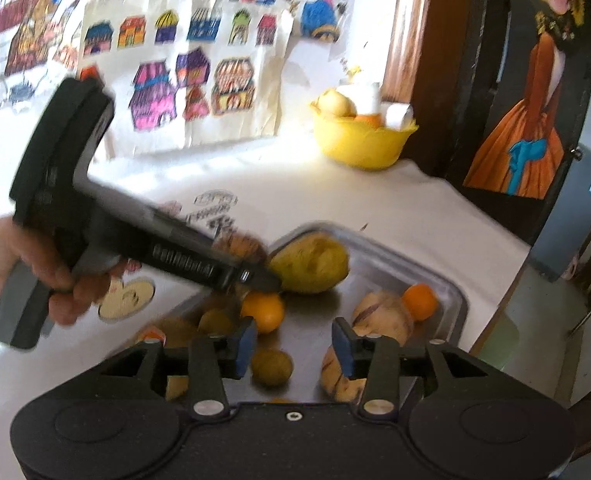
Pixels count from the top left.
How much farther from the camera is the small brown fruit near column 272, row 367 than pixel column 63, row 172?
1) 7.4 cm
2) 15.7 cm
1) 7.4 cm
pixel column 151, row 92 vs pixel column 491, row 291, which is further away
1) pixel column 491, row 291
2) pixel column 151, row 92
2) pixel column 151, row 92
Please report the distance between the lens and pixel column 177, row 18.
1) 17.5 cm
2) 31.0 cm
2) 31.0 cm
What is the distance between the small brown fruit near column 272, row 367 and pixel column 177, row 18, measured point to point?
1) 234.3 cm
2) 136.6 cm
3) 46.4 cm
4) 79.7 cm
3) 46.4 cm
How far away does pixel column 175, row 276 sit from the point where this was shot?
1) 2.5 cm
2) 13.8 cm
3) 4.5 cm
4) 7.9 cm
2) 13.8 cm
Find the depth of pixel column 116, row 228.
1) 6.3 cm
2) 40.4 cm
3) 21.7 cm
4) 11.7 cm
4) 11.7 cm
